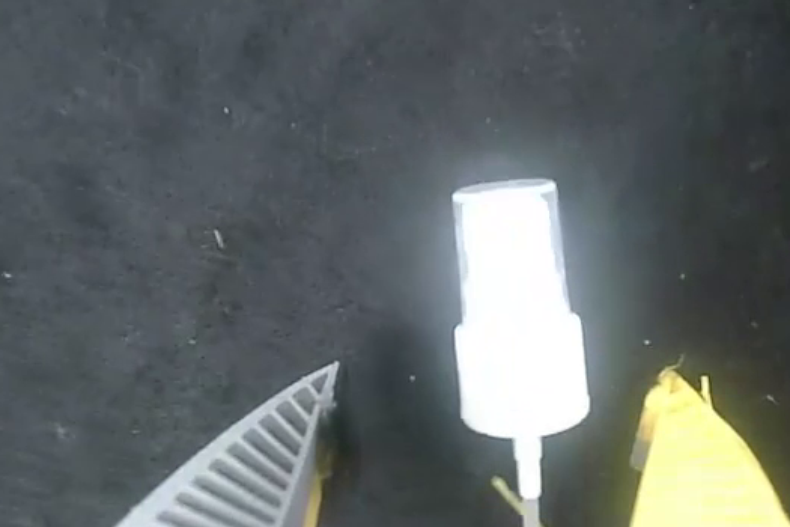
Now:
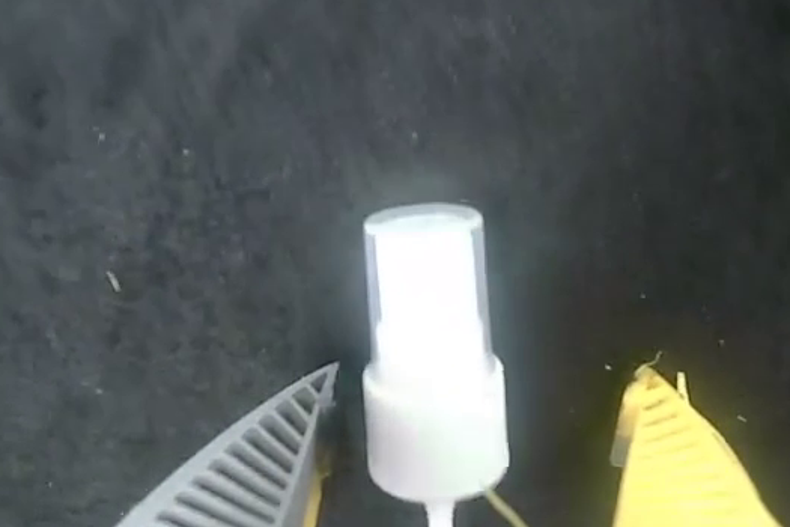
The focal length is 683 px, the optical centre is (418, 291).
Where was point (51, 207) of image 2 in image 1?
[174, 167]
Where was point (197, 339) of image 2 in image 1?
[284, 295]
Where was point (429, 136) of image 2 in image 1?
[502, 121]
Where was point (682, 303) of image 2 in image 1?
[718, 285]
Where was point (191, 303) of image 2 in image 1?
[283, 261]
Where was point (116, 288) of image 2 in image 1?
[220, 244]
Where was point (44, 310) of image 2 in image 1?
[153, 261]
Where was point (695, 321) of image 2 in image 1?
[730, 303]
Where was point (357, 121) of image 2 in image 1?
[442, 105]
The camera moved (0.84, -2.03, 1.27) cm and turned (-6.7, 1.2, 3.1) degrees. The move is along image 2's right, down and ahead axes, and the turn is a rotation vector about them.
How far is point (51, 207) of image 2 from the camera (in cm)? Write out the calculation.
In image 1: (174, 167)
Lens distortion: small
Without the rotation = (174, 167) rotated by (6.7, -1.2, -3.1) degrees = (142, 95)
Shift in y = 95 - 207 = -112 px
Pixels from centre = 95 - 291 = -196 px
Depth = (focal length * move down - pixels from centre * move ahead) / shift = (683 * (-2.03) - (-196) * 1.27) / (-112) = (-1386.49 - (-248.92)) / (-112) = -1137.57 / (-112) = 10.2 cm
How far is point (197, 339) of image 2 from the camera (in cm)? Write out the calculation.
In image 1: (284, 295)
Lens distortion: small
Without the rotation = (284, 295) rotated by (6.7, -1.2, -3.1) degrees = (267, 222)
Shift in y = 222 - 339 = -117 px
Pixels from centre = 222 - 291 = -69 px
Depth = (focal length * move down - pixels from centre * move ahead) / shift = (683 * (-2.03) - (-69) * 1.27) / (-117) = (-1386.49 - (-87.63)) / (-117) = -1298.86 / (-117) = 11.1 cm
